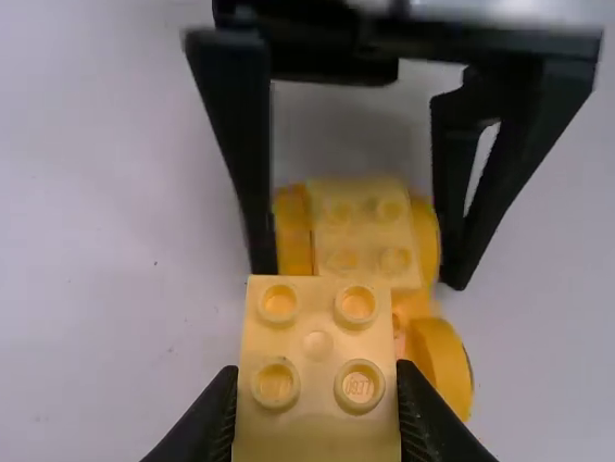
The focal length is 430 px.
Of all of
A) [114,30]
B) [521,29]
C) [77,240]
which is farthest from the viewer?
[114,30]

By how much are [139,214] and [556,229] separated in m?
0.177

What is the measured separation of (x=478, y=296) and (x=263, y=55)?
0.123m

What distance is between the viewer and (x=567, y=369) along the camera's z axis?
6.25 inches

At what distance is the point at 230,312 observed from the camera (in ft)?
0.519

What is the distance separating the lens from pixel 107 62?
7.88 inches

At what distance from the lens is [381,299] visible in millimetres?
91

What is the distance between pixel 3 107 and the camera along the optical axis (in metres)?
0.186

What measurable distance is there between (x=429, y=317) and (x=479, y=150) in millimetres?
100

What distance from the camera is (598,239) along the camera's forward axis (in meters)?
0.183

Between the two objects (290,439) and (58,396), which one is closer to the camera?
(290,439)

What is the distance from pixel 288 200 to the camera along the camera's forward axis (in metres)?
0.136

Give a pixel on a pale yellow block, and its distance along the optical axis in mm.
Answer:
(317, 334), 87 mm

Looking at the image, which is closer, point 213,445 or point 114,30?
point 213,445

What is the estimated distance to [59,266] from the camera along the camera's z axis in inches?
6.29

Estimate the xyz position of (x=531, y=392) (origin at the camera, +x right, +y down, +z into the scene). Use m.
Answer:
(0.083, 0.060, 0.154)

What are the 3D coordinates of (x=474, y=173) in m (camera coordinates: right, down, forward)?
(0.075, -0.026, 0.190)

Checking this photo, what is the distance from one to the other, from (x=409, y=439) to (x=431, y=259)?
7.1cm
